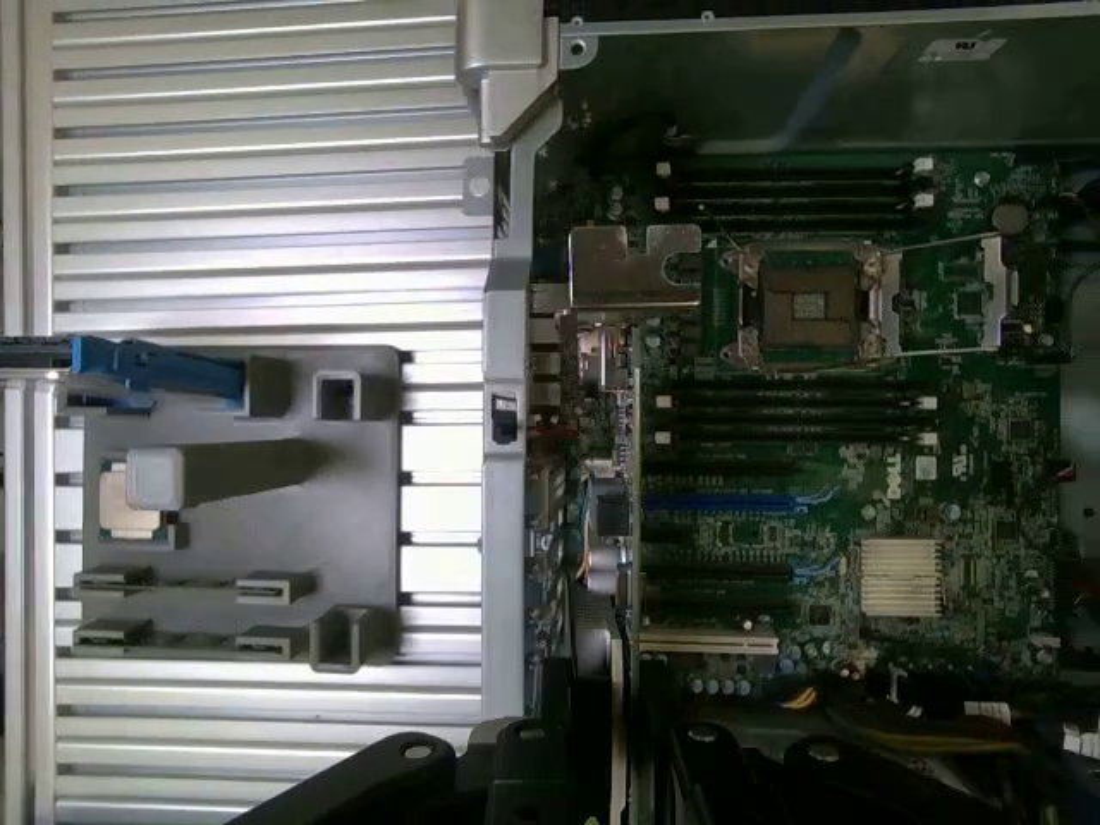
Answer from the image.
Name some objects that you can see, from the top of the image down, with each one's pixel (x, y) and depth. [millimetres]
- blue plastic part: [141, 366]; 320 mm
- green motherboard: [849, 444]; 396 mm
- blue plastic part: [781, 504]; 397 mm
- blue plastic part: [801, 574]; 395 mm
- silver heatsink: [899, 576]; 384 mm

